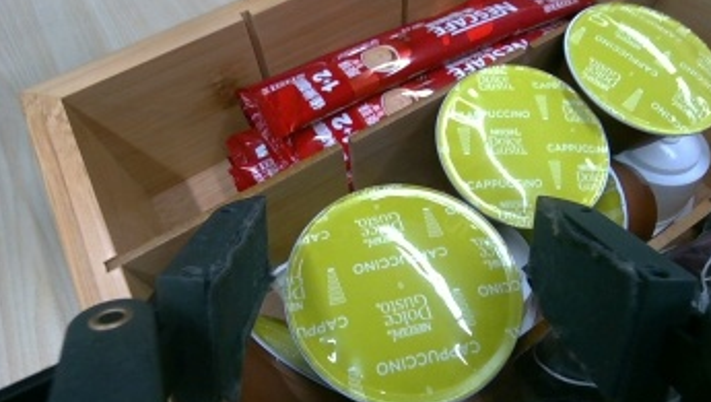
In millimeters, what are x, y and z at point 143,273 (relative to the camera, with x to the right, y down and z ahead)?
(-57, 19, 120)

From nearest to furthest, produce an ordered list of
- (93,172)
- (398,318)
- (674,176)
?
(398,318) < (93,172) < (674,176)

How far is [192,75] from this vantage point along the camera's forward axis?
0.166 meters

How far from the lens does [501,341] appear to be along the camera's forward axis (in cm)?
9.3

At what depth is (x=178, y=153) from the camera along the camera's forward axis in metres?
0.190

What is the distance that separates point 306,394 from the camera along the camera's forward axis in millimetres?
115

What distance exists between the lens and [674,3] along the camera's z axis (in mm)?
161

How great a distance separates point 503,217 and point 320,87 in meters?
0.081

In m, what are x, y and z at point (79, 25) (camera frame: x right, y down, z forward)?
(-0.174, -0.111, 0.281)

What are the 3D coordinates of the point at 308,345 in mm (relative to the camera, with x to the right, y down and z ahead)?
(-9, 29, 90)

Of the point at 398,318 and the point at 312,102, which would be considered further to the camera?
the point at 312,102

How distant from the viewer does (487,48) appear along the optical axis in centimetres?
17.9

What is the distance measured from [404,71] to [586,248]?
0.109m

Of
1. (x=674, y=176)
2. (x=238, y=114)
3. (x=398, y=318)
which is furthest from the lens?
(x=238, y=114)

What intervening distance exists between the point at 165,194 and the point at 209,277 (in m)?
0.150

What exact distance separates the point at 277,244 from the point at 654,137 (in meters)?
0.122

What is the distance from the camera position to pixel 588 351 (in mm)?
76

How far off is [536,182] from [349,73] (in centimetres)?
7.8

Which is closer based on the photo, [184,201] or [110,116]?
[110,116]

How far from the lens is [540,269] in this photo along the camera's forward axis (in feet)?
0.295

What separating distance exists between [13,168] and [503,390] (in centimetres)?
24.9

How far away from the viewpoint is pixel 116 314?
2.52 inches
